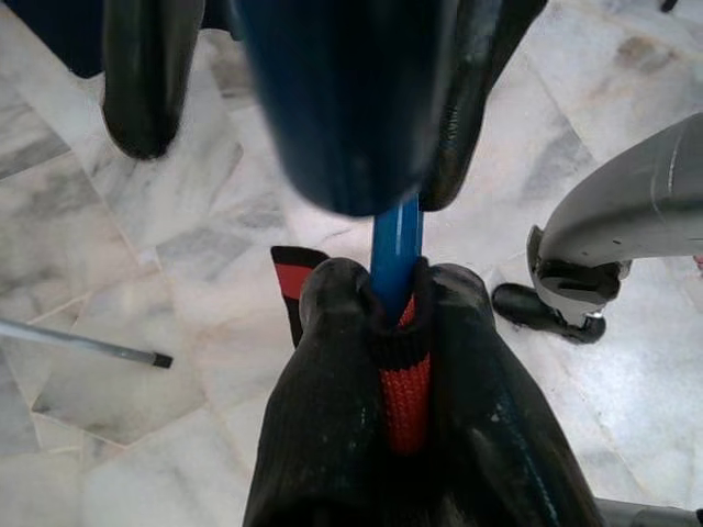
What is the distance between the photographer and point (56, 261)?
92.0cm

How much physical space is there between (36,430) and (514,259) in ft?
3.142

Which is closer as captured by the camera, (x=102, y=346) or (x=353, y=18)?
(x=353, y=18)

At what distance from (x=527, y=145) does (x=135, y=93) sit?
3.025ft

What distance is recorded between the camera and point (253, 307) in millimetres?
850

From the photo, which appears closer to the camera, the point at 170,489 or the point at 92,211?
the point at 170,489

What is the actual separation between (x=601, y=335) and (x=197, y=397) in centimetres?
72.2

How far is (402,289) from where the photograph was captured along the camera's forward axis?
80 mm

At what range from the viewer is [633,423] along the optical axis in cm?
72.8

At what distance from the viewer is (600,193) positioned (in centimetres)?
33.6

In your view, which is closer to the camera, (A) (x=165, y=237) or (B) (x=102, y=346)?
(B) (x=102, y=346)

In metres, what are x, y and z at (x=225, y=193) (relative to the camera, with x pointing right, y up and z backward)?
(-0.275, 0.142, -0.923)

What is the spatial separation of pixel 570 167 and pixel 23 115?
3.980 ft

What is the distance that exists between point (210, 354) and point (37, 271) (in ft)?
1.408

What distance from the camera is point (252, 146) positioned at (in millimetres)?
948

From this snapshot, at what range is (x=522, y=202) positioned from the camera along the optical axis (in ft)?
2.829

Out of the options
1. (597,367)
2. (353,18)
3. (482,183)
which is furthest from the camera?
(482,183)

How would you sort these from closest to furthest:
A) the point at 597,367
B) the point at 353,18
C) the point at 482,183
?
the point at 353,18 < the point at 597,367 < the point at 482,183

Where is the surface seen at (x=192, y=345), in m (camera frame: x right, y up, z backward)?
(-0.314, -0.159, -0.842)

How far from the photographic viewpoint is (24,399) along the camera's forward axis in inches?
33.49

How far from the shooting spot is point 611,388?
74.7cm

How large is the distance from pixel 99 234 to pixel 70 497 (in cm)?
50.3

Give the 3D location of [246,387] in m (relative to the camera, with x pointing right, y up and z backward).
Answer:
(-0.204, -0.230, -0.812)
